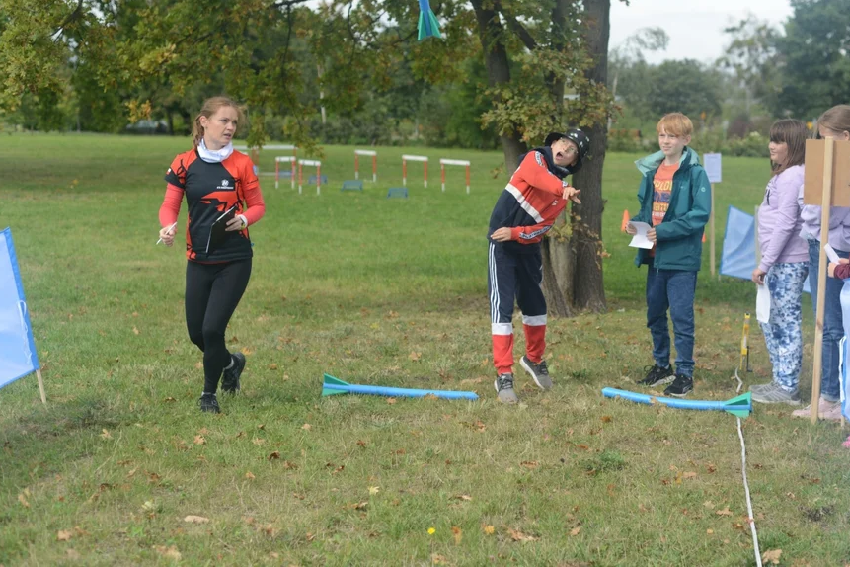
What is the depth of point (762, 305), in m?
7.480
